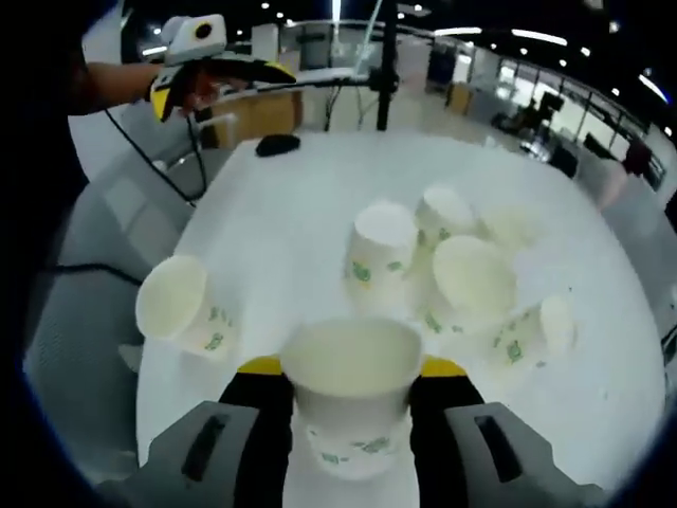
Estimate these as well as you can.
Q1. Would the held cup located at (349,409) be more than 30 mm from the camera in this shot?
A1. yes

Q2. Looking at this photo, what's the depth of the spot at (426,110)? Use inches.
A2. 154.0 in, roughly.

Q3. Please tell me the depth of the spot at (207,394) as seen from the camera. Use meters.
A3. Approximately 0.146 m.

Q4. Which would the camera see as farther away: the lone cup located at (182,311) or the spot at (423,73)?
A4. Farther: the spot at (423,73)

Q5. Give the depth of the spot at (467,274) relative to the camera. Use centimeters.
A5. About 14.2 cm.

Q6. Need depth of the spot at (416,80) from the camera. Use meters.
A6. Depth: 4.164 m.

